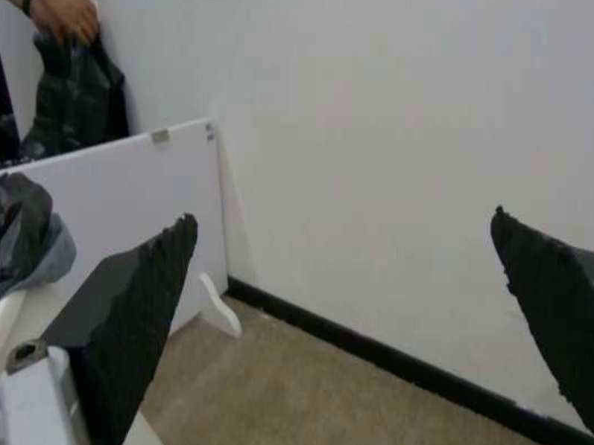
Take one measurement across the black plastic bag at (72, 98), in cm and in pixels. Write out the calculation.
Actual size ~ 27.8 cm
Opposite edges: (36, 95), (124, 103)
Size in pixels = sqrt((124 - 36)**2 + (103 - 95)**2) = 88 px
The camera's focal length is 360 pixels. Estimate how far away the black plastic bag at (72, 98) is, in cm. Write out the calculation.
Distance = focal length * actual size / size in pixels = 360 * 27.8 / 88 = 113.7 cm
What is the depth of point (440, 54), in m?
0.676
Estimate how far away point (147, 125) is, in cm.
116.4
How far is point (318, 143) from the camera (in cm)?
86.1
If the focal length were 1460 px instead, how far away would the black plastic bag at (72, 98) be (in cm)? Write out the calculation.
Distance = focal length * actual size / size in pixels = 1460 * 27.8 / 88 = 461.2 cm
